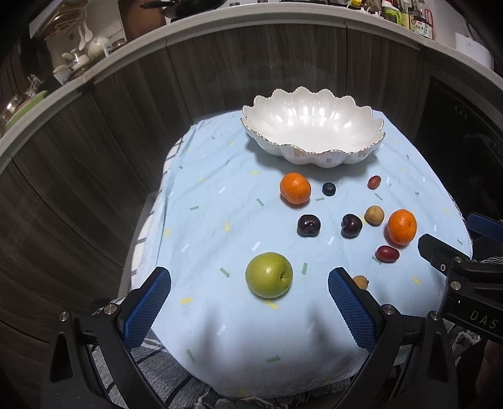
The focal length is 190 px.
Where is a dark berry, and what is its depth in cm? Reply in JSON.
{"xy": [328, 189], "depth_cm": 27.2}
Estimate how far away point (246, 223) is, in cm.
26.5
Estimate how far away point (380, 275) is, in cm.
18.7
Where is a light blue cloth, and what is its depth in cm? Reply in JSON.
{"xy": [220, 220], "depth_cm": 27.2}
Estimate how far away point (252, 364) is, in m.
0.155
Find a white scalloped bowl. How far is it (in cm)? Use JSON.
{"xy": [314, 132], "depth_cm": 37.7}
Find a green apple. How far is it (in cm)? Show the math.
Position in the image: (269, 274)
Edges: (245, 275), (293, 275)
Size in the image = 293 − 245 = 48 px
True size ≈ 4.9 cm
Distance from the camera = focal length × true size / size in the image = 190 × 4.9 / 48 = 19.4 cm
